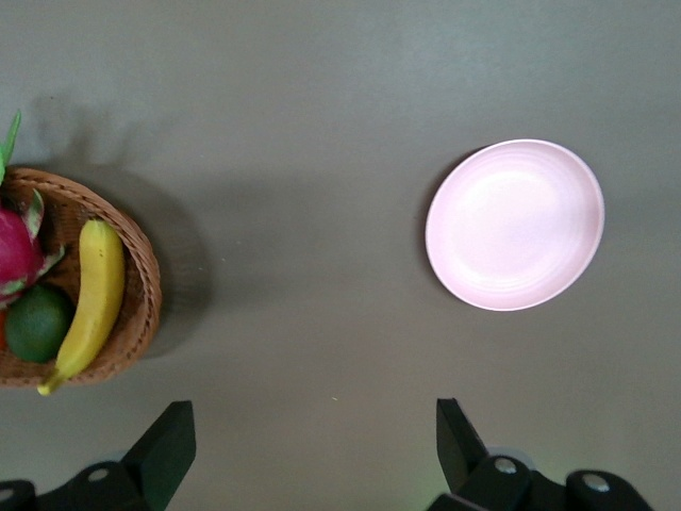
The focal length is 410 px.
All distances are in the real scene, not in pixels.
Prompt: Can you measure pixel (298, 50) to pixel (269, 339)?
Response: 13.3 inches

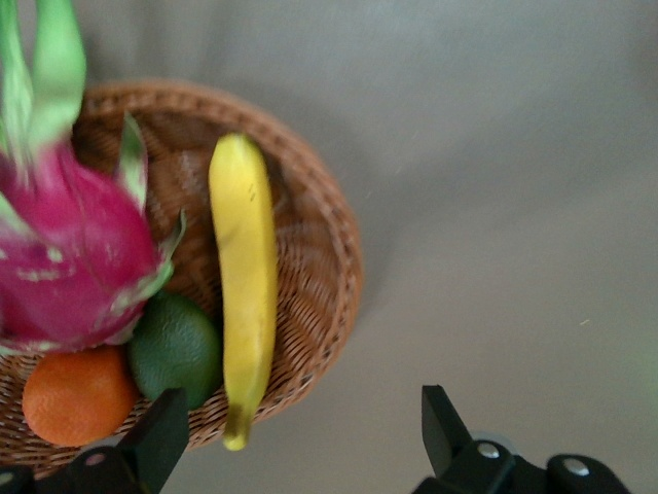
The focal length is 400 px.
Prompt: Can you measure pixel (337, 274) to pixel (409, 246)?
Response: 3.7 inches

